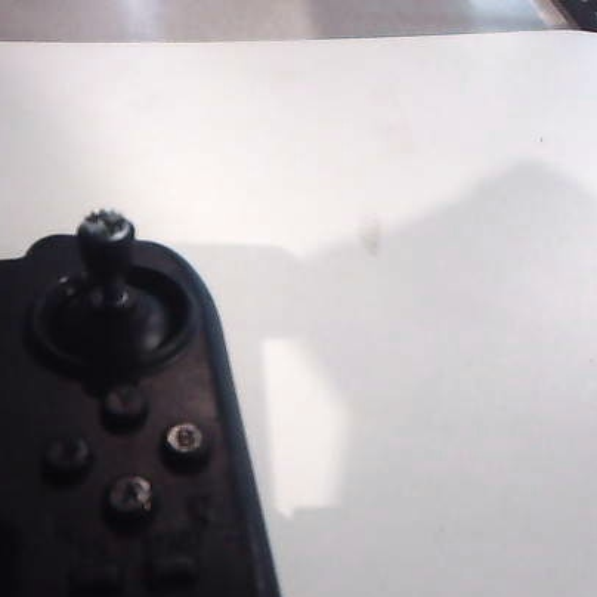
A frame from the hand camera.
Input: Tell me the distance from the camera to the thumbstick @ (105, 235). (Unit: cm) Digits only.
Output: 10.7
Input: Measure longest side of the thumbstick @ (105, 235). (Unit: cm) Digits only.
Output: 1.7
